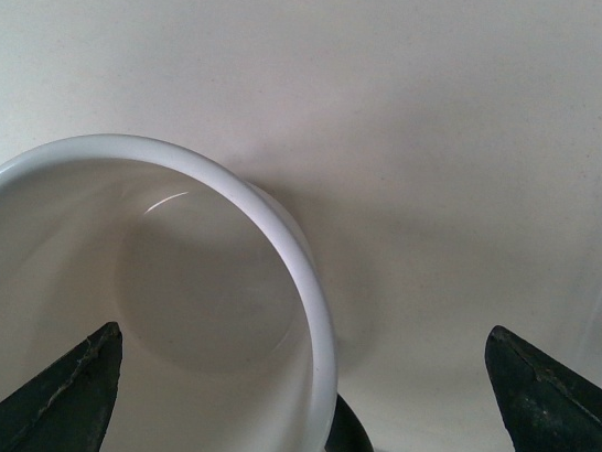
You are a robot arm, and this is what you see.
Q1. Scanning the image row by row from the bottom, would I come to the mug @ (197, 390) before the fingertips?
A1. yes

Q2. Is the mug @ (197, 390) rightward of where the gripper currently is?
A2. no

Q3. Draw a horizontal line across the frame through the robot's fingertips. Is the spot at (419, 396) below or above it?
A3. below

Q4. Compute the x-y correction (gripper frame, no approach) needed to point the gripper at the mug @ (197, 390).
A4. left: 1.4 inches / down: 2.5 inches

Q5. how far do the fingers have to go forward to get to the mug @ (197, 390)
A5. 1.6 inches

